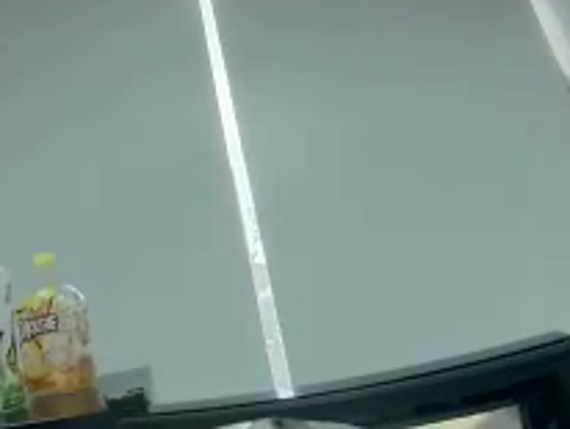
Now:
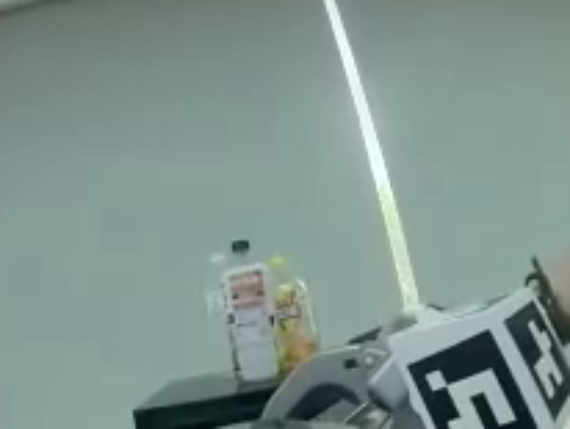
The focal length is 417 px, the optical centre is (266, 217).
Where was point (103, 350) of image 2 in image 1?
out of view
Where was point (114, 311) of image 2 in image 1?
out of view
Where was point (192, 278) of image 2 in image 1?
[14, 276]
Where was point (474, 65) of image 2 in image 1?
[356, 44]
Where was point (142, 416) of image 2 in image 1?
out of view
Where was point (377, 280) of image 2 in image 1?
[227, 280]
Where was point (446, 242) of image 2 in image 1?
[311, 237]
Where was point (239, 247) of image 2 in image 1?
out of view
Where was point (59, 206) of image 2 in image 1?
out of view
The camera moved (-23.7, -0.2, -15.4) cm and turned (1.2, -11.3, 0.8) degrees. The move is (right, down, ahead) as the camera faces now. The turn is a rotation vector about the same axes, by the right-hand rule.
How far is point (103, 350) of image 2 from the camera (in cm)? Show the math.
Same point in image 1: out of view, so can't triangulate
Depth by eye ≈ 124.0 cm
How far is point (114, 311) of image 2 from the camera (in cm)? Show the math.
Same point in image 1: out of view, so can't triangulate
Depth by eye ≈ 127.3 cm
